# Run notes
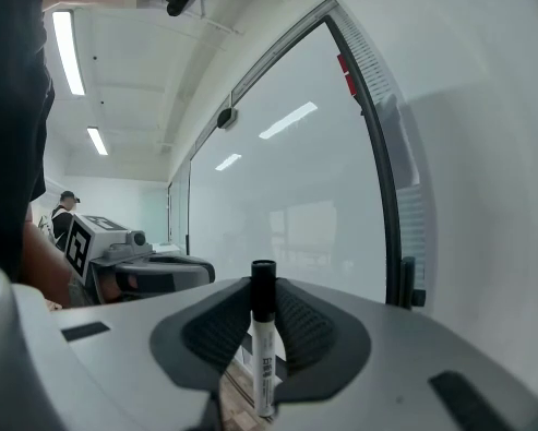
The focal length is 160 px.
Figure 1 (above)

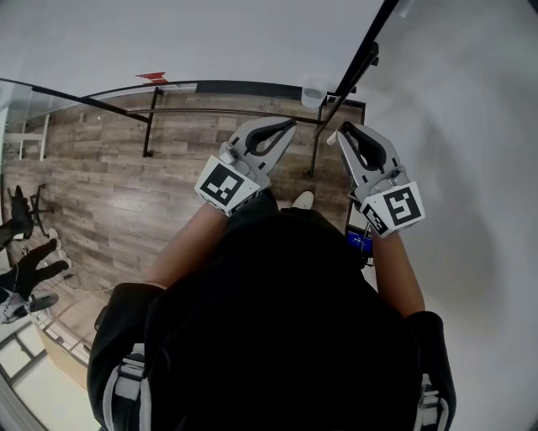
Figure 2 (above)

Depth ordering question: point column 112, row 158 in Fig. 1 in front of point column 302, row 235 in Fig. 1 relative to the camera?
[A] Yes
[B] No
B
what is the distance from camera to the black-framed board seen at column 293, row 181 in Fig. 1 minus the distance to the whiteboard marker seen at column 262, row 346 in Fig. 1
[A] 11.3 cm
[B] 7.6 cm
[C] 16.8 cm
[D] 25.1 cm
D
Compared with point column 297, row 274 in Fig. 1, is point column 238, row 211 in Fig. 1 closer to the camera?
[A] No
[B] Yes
A
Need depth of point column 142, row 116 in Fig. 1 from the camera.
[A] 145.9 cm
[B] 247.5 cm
B
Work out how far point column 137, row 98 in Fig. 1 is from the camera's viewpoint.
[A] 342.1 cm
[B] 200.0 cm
B
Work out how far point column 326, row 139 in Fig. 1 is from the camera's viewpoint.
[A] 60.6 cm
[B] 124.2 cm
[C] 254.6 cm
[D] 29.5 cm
D
